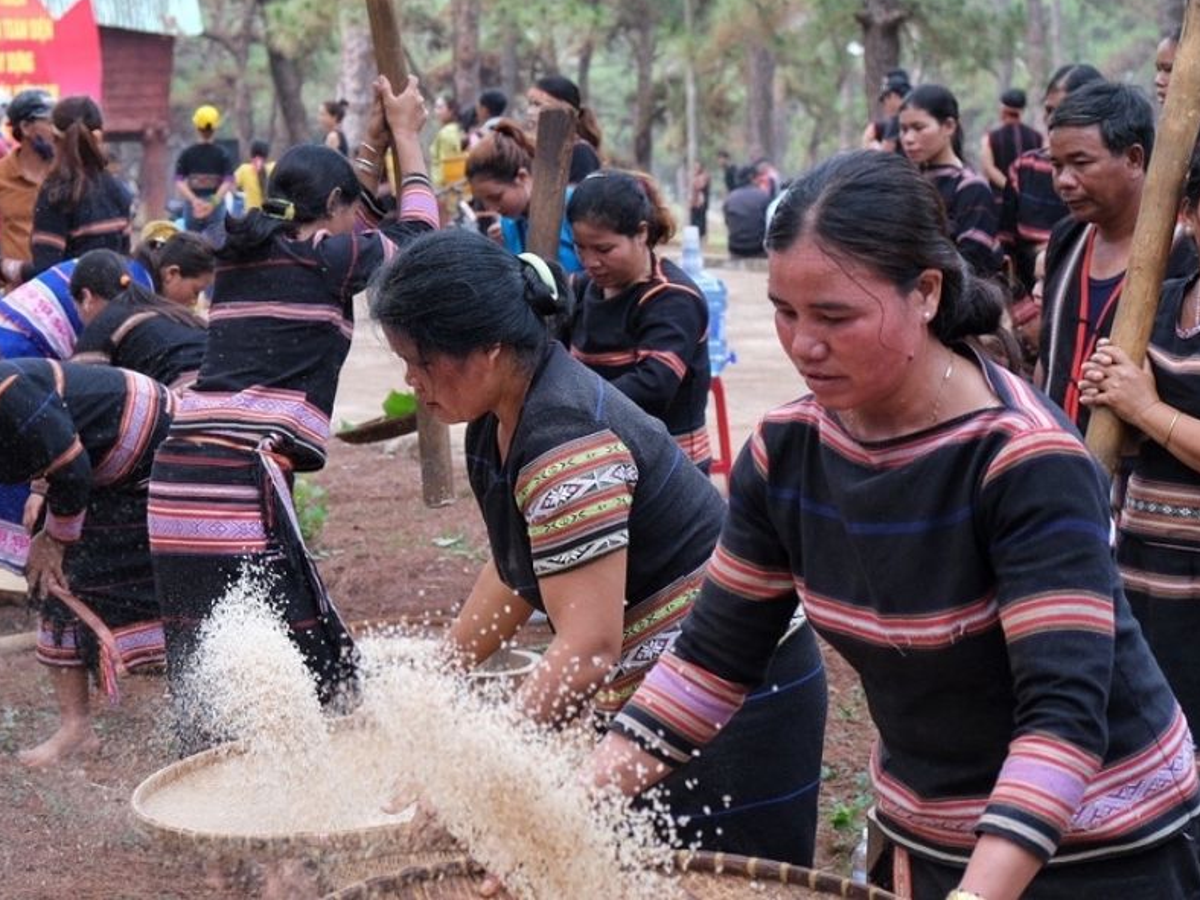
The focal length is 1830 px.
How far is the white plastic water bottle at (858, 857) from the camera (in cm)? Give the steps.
Edge pixels: (867, 824), (862, 883)
True size: about 12.1 cm
Size in pixels = sqrt((867 - 862)^2 + (883 - 824)^2) = 59 px
Distance from the camera = focal length * true size / size in pixels = 1830 * 12.1 / 59 = 375.3 cm
